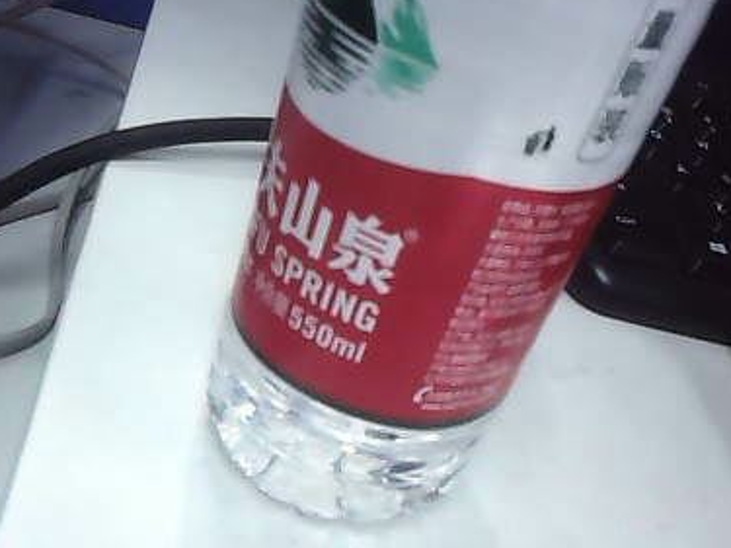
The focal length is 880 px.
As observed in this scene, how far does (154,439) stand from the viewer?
0.552ft

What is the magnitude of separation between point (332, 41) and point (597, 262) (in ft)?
0.541

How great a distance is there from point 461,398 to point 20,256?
17.3 centimetres

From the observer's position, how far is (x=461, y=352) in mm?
137

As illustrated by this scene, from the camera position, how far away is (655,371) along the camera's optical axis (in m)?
0.251

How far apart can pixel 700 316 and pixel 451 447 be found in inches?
5.45

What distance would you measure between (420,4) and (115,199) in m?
0.139

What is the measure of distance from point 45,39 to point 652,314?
281mm

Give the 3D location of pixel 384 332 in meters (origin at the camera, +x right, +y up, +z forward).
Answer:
(0.003, -0.009, 0.134)

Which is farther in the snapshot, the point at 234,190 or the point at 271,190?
the point at 234,190

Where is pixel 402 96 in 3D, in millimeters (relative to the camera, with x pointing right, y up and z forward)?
(5, 23, 115)

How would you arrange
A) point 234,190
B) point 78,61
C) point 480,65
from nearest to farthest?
point 480,65 < point 234,190 < point 78,61

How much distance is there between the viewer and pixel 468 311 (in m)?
0.132

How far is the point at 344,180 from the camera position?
0.406ft

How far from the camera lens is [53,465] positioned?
0.156 metres

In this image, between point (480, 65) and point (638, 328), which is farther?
point (638, 328)

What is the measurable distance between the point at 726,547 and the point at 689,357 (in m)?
0.073

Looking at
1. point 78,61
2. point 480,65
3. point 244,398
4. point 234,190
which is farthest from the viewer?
point 78,61

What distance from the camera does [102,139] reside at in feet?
0.801

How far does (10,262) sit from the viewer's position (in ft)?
0.861

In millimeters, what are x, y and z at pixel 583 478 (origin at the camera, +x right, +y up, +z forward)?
(49, -46, 202)

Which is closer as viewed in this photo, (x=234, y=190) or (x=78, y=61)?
(x=234, y=190)

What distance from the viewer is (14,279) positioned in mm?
257
